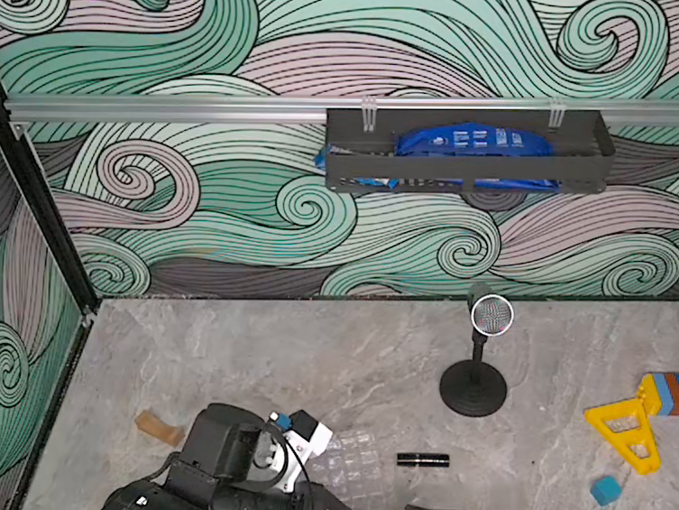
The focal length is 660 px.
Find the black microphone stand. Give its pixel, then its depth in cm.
(473, 387), 109.2 cm
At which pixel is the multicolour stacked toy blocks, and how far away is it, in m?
(675, 394), 1.070 m
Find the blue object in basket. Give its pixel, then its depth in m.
(444, 141), 0.945 m
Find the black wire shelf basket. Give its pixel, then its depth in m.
(376, 151), 0.959 m
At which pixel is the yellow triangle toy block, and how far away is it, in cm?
(628, 424), 106.5 cm
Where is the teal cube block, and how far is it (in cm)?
(606, 491), 97.2 cm
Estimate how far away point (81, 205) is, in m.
1.13
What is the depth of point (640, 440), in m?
1.03
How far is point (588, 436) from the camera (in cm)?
104.5
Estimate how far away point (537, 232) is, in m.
1.18
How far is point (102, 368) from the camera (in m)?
1.13
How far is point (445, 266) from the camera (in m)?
1.23
